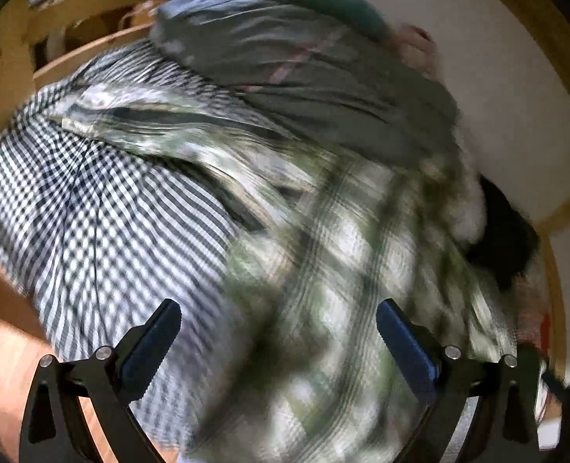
**What depth would a depth sensor at the camera report for pixel column 86, row 146? Measure in inches.**
Depth: 10.0in.

**Measure how far the checked shirt at column 99, row 211 and pixel column 294, row 313 are from each other. Measure in inches.**
I get 10.4in.

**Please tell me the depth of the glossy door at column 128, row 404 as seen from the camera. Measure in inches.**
I can't see the glossy door here.

**Give an estimate of the distance between the plaid shirt at column 322, row 290 and pixel column 228, row 332. Measure in inches.**
Estimated: 4.8in.

